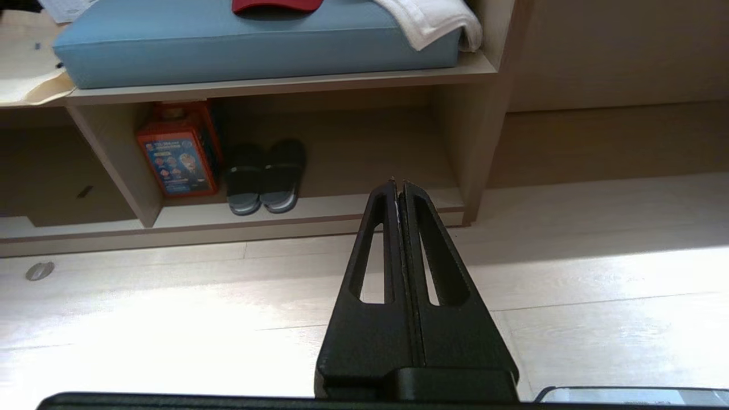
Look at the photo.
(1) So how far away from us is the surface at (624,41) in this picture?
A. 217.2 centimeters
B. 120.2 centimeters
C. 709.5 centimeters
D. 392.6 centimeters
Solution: B
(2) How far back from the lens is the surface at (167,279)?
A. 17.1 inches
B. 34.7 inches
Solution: B
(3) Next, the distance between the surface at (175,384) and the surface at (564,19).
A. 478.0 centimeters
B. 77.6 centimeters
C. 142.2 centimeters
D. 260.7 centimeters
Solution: C
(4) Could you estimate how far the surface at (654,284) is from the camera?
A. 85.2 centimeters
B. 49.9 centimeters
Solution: A
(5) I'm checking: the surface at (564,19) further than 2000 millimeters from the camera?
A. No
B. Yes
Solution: A
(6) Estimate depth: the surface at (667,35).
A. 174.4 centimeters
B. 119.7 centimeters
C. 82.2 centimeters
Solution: B
